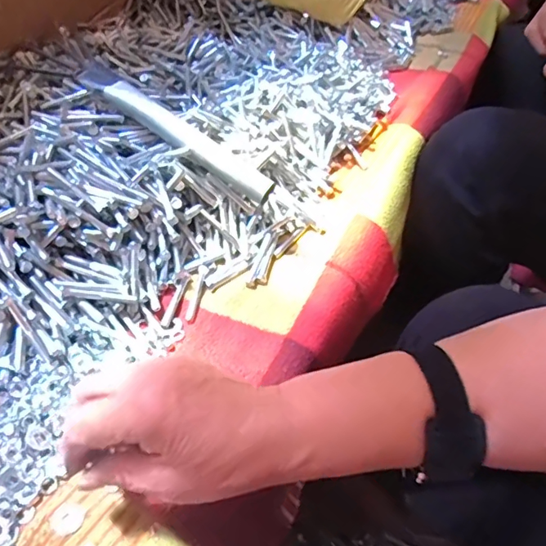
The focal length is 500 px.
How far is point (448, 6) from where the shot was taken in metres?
0.986

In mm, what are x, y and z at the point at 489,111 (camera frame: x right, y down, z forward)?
(242, -180, 560)

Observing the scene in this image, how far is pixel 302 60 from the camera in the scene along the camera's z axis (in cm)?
69.9

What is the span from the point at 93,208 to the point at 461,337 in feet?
1.015

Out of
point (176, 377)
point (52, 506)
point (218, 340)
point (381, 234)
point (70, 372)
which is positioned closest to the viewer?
point (176, 377)

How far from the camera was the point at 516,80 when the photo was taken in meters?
0.978

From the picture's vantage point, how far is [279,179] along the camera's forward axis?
1.783ft

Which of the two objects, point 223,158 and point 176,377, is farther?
point 223,158

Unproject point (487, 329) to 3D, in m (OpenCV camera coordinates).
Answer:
(0.145, 0.038, 0.339)

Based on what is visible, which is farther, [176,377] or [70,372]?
[70,372]

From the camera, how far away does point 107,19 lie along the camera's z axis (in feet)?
2.353

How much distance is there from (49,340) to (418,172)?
1.508 ft

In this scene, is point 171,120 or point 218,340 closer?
point 218,340

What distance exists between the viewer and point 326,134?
1.915 ft

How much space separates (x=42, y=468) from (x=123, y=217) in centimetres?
20.4

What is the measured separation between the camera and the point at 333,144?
1.911 ft

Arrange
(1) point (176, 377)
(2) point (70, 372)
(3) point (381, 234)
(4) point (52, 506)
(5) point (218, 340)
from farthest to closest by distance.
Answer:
(3) point (381, 234) → (5) point (218, 340) → (2) point (70, 372) → (4) point (52, 506) → (1) point (176, 377)

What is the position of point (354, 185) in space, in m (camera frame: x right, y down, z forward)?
(0.092, -0.099, 0.568)

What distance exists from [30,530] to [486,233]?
530 millimetres

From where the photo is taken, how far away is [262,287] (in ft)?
1.496

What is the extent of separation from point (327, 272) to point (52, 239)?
0.240 m

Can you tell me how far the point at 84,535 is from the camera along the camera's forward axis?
1.038ft

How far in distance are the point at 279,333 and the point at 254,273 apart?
0.229 ft
